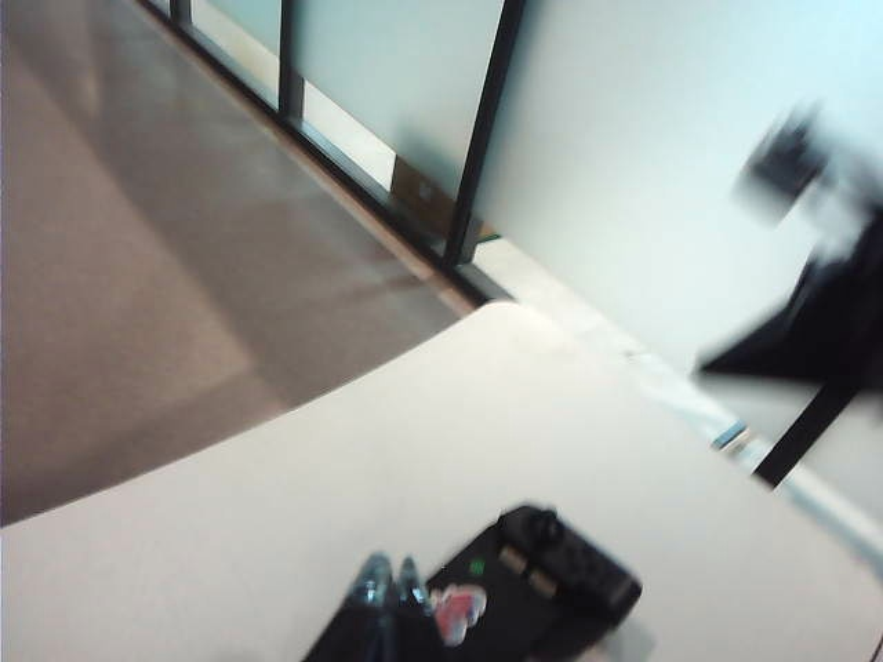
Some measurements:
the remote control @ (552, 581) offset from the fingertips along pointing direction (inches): 9
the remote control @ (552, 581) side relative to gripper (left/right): right
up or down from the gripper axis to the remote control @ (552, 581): down
